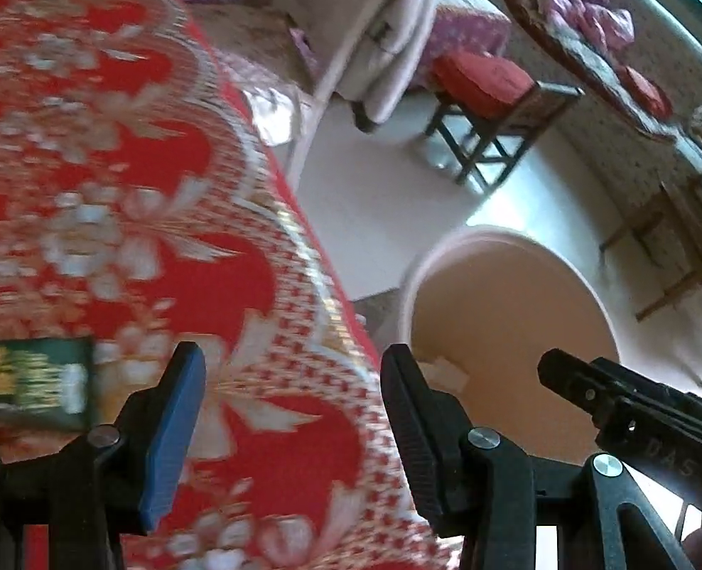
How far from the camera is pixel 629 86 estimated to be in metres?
1.760

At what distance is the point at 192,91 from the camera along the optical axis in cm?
30.0

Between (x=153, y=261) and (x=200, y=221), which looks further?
(x=200, y=221)

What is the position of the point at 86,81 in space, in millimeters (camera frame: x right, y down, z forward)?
(-205, -159, 271)

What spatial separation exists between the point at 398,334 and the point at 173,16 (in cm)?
36.0

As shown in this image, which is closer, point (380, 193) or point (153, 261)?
point (153, 261)

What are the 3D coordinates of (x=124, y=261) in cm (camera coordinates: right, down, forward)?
(-12.6, -1.2, 22.2)

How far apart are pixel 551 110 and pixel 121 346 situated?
4.827 ft

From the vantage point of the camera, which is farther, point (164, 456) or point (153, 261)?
point (153, 261)

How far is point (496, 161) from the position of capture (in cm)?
151.9

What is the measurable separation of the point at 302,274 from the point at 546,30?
2331mm

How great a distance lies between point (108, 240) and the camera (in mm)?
224

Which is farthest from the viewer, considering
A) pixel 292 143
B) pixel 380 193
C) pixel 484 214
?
pixel 484 214

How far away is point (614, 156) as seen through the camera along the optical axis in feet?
5.999

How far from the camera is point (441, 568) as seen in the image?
0.201m

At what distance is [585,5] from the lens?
184.4cm

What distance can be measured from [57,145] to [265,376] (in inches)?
8.27

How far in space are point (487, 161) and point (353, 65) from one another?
878 millimetres

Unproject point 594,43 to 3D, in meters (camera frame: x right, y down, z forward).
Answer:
(1.412, -1.280, 1.895)

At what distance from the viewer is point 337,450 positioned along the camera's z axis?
21.6cm

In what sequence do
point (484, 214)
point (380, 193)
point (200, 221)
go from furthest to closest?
point (484, 214) > point (380, 193) > point (200, 221)

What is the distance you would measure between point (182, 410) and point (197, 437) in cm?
11.7

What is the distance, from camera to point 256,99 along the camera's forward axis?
2.458 ft
